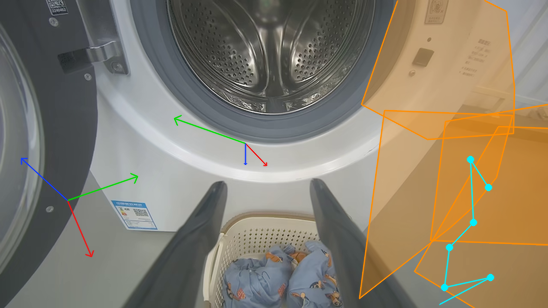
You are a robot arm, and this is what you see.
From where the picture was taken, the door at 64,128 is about 8 in away.
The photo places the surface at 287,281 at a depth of 15 in.
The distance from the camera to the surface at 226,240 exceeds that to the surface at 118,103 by 5 in.
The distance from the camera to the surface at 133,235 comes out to 19 in.
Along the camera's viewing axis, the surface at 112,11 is 8 in out.
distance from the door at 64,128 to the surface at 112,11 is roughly 5 in
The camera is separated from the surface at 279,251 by 17 in.
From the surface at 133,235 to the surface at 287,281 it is 14 in.
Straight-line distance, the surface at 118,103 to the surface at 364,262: 13 in.
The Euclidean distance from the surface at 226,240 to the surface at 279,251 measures 5 in.
